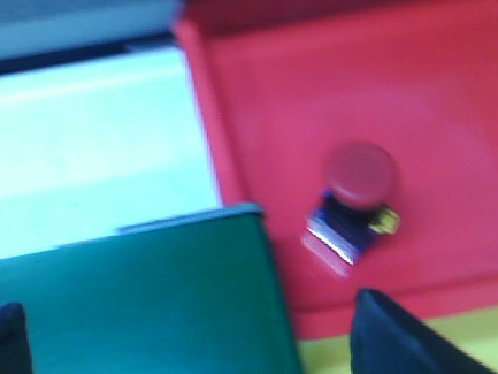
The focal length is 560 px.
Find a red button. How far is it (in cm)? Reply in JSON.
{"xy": [361, 169], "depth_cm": 29.6}
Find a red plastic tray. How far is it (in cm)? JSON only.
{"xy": [422, 58], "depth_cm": 42.0}
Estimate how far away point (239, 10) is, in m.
0.410
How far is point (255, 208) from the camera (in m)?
0.298
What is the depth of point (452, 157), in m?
0.382
